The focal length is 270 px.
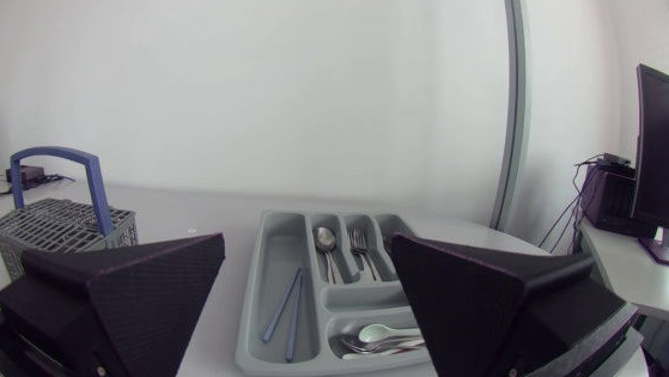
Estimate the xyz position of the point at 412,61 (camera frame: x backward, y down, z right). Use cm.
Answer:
(-74.4, -38.1, 24.5)

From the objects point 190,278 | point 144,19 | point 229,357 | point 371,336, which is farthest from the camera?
point 144,19

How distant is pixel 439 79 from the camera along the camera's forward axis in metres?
0.766

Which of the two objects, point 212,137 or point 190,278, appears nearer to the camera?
point 190,278

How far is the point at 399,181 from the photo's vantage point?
0.842 m

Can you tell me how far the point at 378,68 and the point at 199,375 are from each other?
80.9cm

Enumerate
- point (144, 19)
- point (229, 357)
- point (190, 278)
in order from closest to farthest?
point (190, 278)
point (229, 357)
point (144, 19)

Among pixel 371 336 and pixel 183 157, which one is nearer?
pixel 371 336

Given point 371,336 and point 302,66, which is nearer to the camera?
point 371,336

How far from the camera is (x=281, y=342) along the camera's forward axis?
0.274 m

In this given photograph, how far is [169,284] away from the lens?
0.060 metres

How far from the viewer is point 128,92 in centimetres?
66.5

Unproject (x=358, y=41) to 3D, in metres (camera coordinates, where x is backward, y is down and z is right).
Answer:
(-0.712, -0.428, 0.077)

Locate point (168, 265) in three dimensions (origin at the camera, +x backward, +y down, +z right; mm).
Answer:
(-60, 21, -43)

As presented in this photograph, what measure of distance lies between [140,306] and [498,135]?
3.402 ft

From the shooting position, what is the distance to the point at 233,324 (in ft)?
0.954

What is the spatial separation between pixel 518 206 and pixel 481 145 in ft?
1.064

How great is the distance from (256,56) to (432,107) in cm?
55.4

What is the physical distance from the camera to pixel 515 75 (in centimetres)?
55.8

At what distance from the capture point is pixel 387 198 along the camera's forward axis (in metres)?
0.853

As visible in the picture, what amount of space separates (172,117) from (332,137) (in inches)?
19.61

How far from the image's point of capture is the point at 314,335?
0.899 feet

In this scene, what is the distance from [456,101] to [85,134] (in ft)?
4.342
